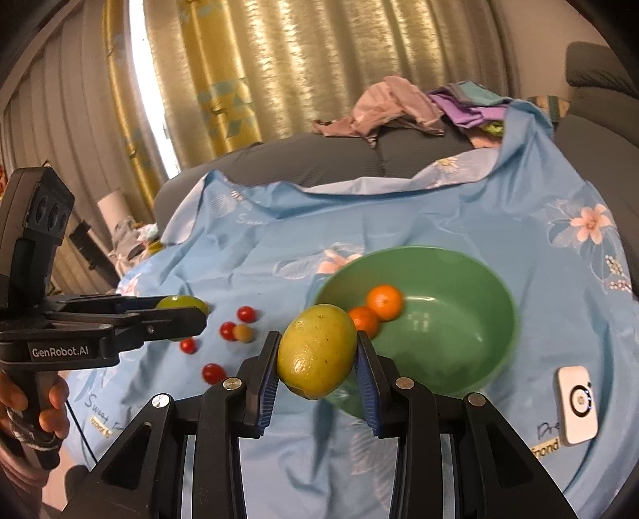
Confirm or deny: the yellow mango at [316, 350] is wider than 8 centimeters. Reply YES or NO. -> NO
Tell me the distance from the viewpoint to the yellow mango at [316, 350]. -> 9.3 centimeters
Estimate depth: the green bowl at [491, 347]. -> 19.7 centimeters
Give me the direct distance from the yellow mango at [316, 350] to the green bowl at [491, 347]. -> 20.9 centimeters
